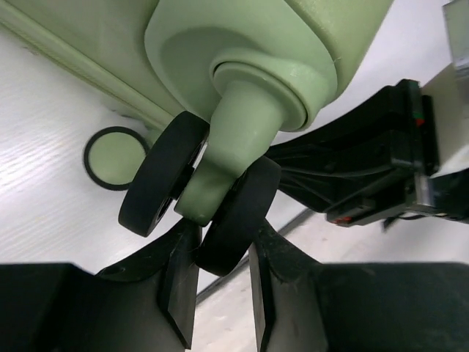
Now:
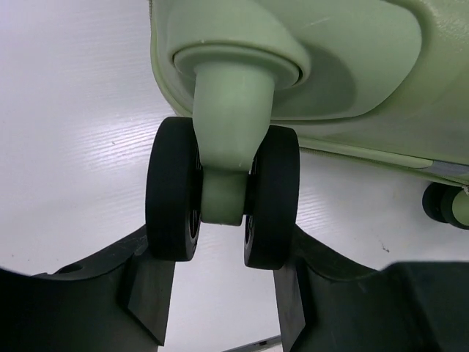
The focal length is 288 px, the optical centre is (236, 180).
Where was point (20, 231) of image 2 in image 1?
out of view
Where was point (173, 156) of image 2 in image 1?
moved
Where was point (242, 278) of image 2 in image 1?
hidden
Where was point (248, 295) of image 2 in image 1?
hidden
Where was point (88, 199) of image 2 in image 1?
out of view
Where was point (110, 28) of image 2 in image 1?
out of view
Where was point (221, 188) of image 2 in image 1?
moved
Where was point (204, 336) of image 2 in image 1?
out of view
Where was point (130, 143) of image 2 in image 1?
out of view
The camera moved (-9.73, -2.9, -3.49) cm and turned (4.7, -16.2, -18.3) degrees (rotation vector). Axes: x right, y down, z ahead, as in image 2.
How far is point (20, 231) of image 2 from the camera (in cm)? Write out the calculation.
Same point in image 1: out of view, so can't triangulate
Depth by eye ≈ 29.8 cm
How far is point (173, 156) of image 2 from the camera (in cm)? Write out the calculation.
Same point in image 1: it moved, so can't triangulate
Depth by eye ≈ 8.7 cm
